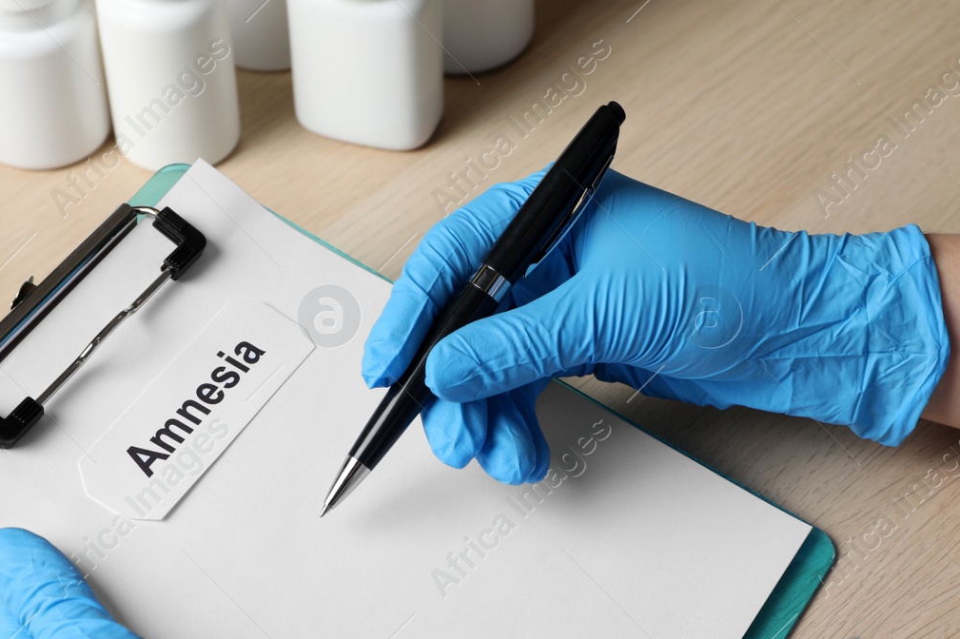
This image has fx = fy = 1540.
Judging by the image, how wide do you think the pen clip near column 574, row 212 is in mm? Number only. -> 4
Tell me the width of the black ballpoint pen near column 490, row 284 in the real world. I need it in mm. Number only. -> 10
What's the end-to-end length of the black ballpoint pen near column 490, row 284 in mm? Number only. -> 153
If I'm looking through this camera, how far away is the clipboard metal clip near column 41, row 307 in mm? Number only. -> 481
